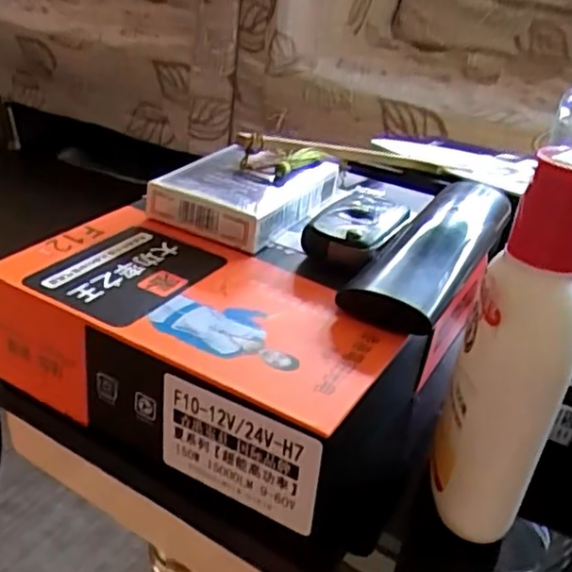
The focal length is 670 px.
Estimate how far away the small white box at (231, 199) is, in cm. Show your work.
Opposite edges: (149, 182), (315, 211)
True span ≈ 8.3 cm
Apparent span = √((315 − 149)² + (211 − 182)²) = 169 px
Distance from the camera = focal length × true span / apparent span = 670 × 8.3 / 169 = 32.9 cm
